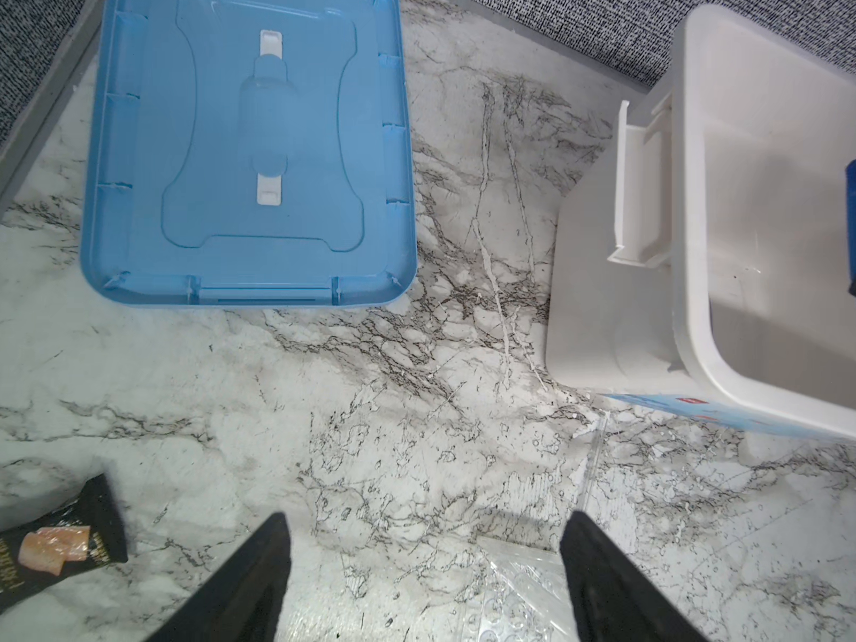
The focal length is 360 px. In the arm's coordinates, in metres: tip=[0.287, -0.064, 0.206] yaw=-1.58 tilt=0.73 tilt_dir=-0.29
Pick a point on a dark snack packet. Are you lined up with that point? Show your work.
Dark snack packet: pixel (40, 550)
Spot straight below the gripper: (357, 460)
Offset right in the picture: about -0.185 m
Offset up in the picture: about -0.040 m
Picture right, in the arm's axes = (cos(yaw), sin(yaw)) = (cos(-1.58), sin(-1.58)) = (-0.009, -1.000)
Picture up, in the arm's axes = (-sin(yaw), cos(yaw)) = (1.000, -0.009)
Move = offset right * picture right + offset up * picture up = -0.185 * (-0.009, -1.000) + (-0.040) * (1.000, -0.009) = (-0.038, 0.185) m
New position = tip + move = (0.287, -0.064) + (-0.038, 0.185) = (0.249, 0.121) m
Length of the move = sqrt((-0.038)^2 + 0.185^2) = 0.189 m
Lined up (within 0.02 m)? 0.189 >= 0.02, so no
